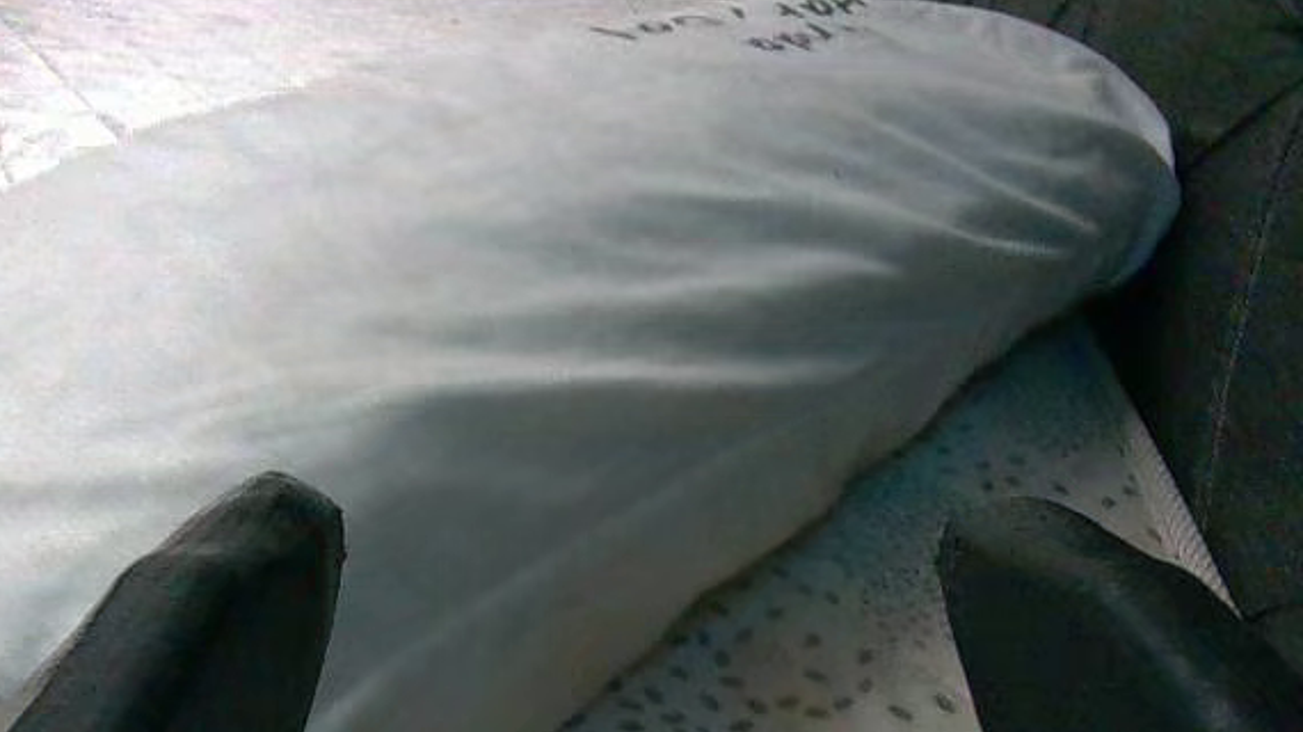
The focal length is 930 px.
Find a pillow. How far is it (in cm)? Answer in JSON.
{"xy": [584, 300], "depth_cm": 26.9}
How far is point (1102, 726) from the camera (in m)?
0.074
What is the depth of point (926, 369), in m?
0.359
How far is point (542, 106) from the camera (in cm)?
32.6
